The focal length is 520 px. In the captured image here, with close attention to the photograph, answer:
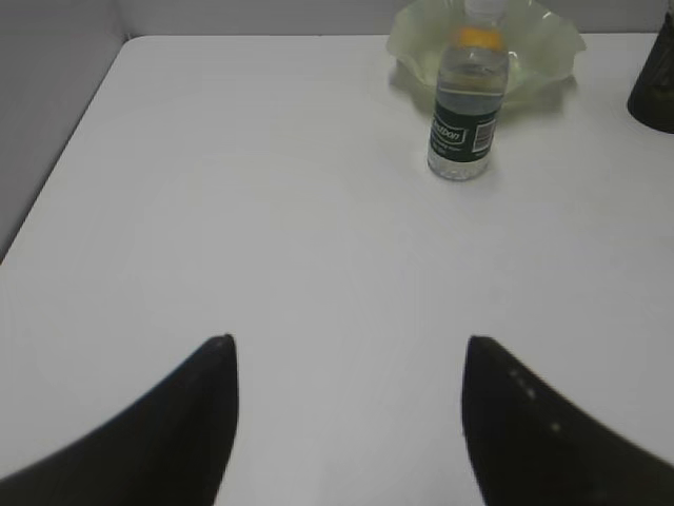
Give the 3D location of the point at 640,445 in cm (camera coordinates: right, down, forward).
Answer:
(19.4, 13.5, 33.4)

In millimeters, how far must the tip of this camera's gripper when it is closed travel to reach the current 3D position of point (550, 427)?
51

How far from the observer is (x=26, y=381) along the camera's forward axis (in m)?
0.37

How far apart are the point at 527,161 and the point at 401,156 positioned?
124 mm

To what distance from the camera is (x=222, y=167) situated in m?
0.52

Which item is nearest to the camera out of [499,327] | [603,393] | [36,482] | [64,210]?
[36,482]

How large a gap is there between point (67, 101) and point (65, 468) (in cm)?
56.3

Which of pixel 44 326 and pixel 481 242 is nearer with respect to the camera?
pixel 44 326

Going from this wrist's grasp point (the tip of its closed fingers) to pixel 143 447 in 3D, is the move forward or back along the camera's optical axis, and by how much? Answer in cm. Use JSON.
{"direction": "back", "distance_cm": 4.6}

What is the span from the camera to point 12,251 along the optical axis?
17.57 inches

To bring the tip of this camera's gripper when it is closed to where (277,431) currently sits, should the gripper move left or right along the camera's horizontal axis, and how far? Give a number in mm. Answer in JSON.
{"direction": "left", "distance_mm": 41}

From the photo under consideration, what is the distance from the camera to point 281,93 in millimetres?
604

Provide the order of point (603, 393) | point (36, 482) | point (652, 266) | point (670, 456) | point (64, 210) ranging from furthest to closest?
1. point (64, 210)
2. point (652, 266)
3. point (603, 393)
4. point (670, 456)
5. point (36, 482)

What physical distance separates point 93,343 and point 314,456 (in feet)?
0.61

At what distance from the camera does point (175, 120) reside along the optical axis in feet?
1.87

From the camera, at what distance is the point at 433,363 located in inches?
14.69

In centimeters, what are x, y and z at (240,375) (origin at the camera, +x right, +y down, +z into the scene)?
(-6.8, 10.0, 36.8)

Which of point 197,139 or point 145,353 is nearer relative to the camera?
point 145,353

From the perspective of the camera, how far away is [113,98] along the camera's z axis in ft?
1.97

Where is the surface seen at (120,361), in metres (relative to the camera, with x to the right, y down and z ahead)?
(-0.156, 0.091, 0.377)

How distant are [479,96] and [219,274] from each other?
0.859 ft

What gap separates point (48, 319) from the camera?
0.40m

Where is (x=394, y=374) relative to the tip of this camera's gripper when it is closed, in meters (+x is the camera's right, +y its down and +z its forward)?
(0.038, 0.067, 0.247)

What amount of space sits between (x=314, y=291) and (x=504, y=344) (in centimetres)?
15.0

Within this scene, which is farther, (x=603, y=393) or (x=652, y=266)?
(x=652, y=266)

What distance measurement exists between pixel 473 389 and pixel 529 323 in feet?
1.01

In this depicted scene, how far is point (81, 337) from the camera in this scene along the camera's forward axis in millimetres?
390
